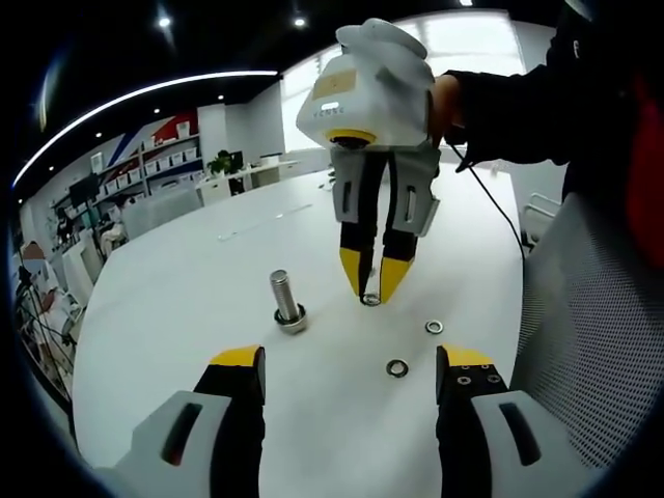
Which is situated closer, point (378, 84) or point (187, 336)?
point (378, 84)

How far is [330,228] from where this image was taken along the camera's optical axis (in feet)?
1.54

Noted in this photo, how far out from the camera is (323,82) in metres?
0.09

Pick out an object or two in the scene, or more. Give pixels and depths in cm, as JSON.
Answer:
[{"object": "large bolt", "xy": [285, 303], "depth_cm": 20.5}]

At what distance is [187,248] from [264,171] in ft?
10.48

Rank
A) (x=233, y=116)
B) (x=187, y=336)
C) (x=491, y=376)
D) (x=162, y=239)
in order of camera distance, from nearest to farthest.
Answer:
1. (x=491, y=376)
2. (x=187, y=336)
3. (x=162, y=239)
4. (x=233, y=116)

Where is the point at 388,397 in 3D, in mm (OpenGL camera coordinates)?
(35, -116, -147)

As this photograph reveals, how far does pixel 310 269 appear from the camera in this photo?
0.33m

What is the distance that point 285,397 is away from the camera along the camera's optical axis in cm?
15.1

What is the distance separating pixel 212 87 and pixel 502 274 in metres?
5.59

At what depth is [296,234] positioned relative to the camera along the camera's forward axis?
0.46 metres

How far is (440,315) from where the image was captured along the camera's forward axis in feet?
0.72

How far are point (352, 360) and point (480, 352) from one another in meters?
0.13

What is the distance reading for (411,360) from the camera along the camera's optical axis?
0.18 metres

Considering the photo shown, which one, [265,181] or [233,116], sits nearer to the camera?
[265,181]

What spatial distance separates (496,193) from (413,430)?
91.2cm

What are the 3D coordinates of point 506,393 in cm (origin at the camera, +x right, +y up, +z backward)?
(5.6, -4.9, -4.9)

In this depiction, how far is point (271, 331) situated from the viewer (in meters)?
0.22
